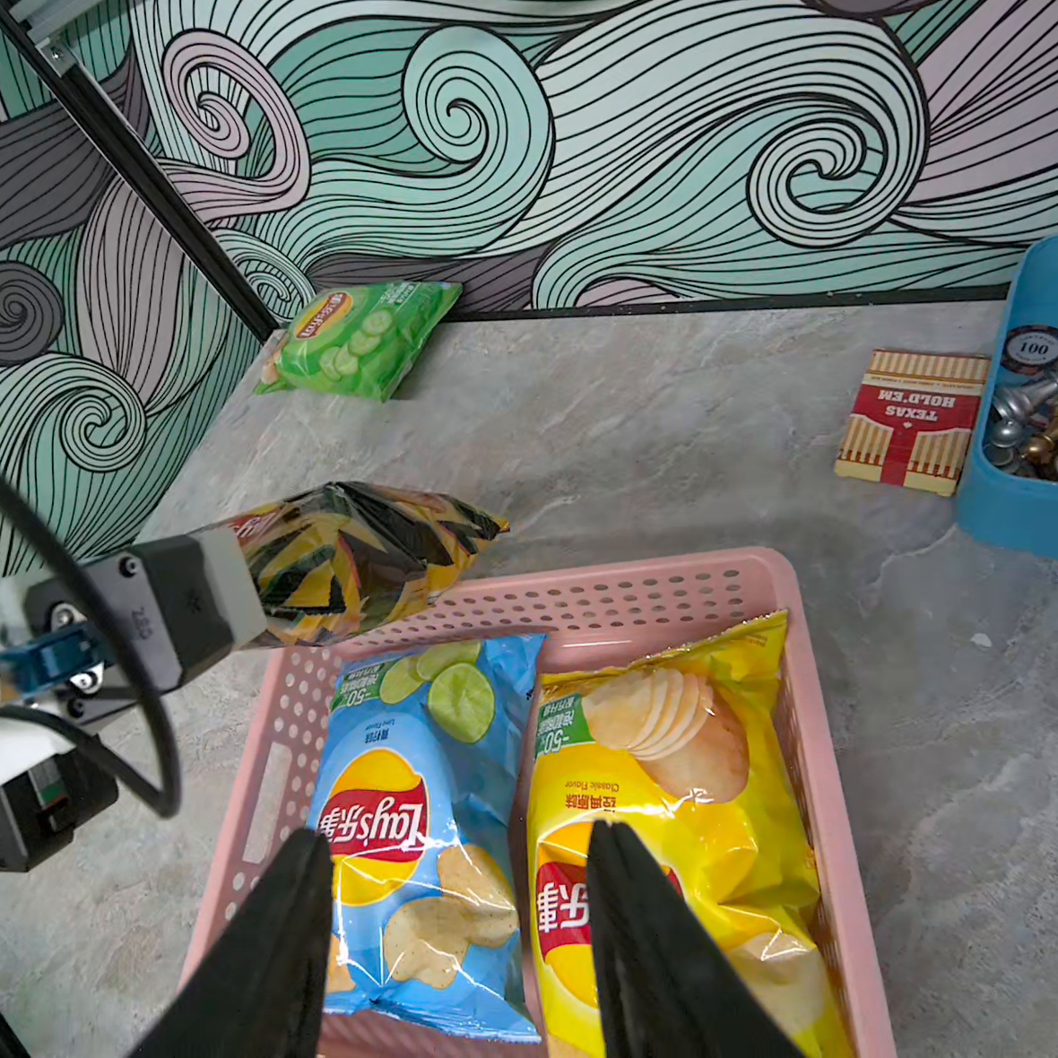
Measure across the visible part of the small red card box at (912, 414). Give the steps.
Actual size ≈ 9.5 cm
Endpoints: (894, 486), (928, 352)
Apparent size = √((928 − 894)² + (486 − 352)²) = 138 px
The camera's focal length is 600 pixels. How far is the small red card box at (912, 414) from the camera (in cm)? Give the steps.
Depth = focal length × actual size / apparent size = 600 × 9.5 / 138 = 41.3 cm
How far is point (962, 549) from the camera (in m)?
0.358
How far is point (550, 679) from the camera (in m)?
0.400
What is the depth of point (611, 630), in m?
0.411
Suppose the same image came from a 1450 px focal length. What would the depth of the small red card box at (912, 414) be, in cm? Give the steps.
Depth = focal length × actual size / apparent size = 1450 × 9.5 / 138 = 99.8 cm
